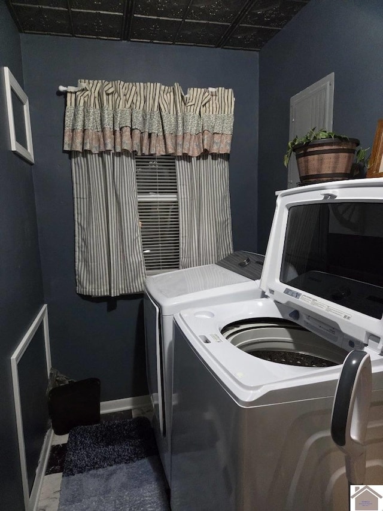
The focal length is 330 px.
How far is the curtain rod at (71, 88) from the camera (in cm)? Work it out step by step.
Opposite edges: (57, 88), (84, 89)
Physical size ~ 16.6 cm
Apparent size = sqrt((84 - 57)**2 + (89 - 88)**2) = 27 px
Depth = focal length * physical size / apparent size = 330 * 16.6 / 27 = 202.9 cm
